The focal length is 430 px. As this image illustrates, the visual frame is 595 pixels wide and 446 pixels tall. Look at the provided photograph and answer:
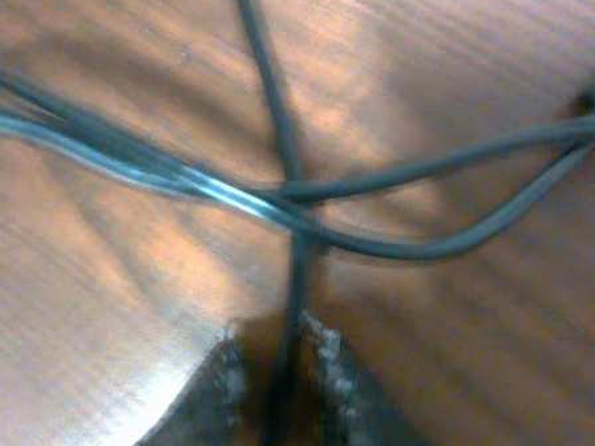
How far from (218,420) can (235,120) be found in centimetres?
7.2

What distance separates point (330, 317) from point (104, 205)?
0.063 m

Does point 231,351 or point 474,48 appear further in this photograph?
point 474,48

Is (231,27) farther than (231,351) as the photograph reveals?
Yes

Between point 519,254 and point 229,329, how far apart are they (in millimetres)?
69

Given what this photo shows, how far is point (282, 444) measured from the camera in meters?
0.090

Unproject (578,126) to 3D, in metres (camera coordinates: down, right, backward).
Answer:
(-0.023, 0.066, -0.106)

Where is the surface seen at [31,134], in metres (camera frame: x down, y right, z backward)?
(-0.024, -0.072, -0.112)

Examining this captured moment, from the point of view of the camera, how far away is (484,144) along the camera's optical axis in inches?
4.18

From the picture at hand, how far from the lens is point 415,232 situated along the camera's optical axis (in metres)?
0.103

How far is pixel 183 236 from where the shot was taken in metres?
0.105

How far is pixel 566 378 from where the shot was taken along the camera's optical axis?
0.095 meters

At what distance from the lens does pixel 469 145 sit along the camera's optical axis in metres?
0.107

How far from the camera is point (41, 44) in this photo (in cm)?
11.9

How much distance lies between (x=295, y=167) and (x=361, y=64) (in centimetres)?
3.3

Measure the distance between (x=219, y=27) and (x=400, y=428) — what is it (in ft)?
0.350

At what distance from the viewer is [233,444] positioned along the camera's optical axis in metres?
0.093

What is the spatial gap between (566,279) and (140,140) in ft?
0.351

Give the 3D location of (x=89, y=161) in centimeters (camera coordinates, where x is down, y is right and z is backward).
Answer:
(-1.6, -5.5, -11.0)

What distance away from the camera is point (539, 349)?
97mm
